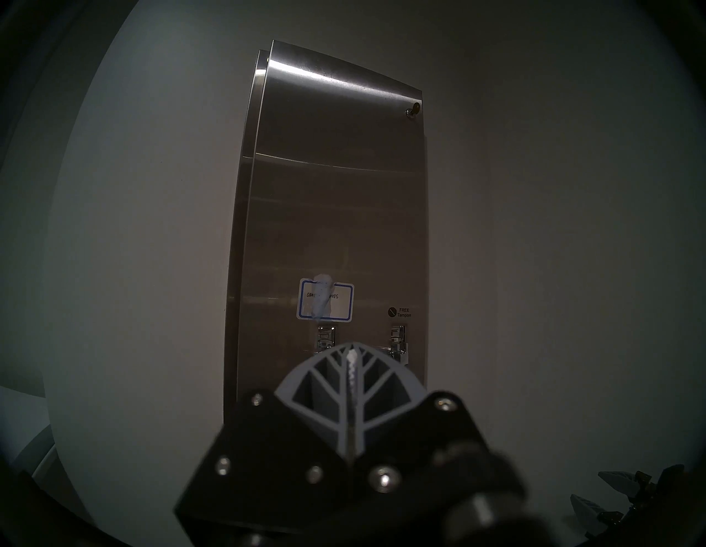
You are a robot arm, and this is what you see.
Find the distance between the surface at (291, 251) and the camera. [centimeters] 38.4
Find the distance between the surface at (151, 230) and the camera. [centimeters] 36.3
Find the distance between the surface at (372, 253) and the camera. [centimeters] 43.8
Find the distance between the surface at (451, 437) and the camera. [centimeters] 6.3
